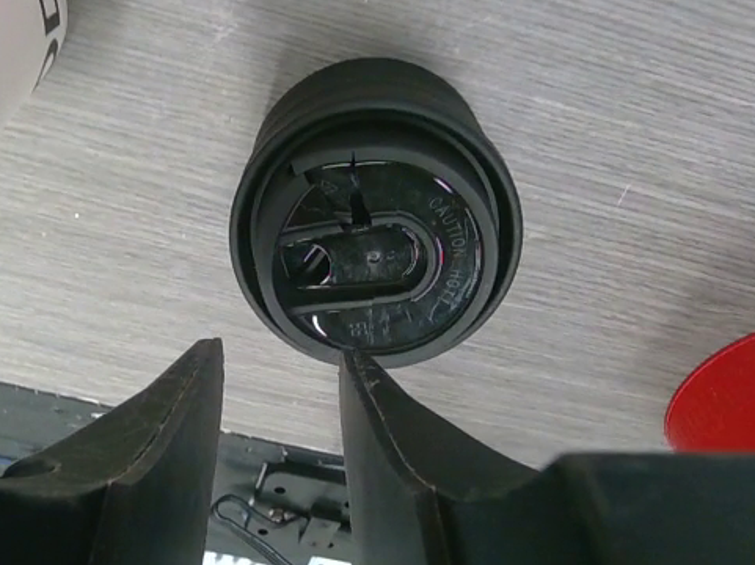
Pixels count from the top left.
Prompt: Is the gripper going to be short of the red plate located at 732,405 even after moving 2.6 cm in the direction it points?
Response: yes

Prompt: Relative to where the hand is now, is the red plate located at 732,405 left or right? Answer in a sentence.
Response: To bring the tool in line with the red plate located at 732,405, nudge it right.

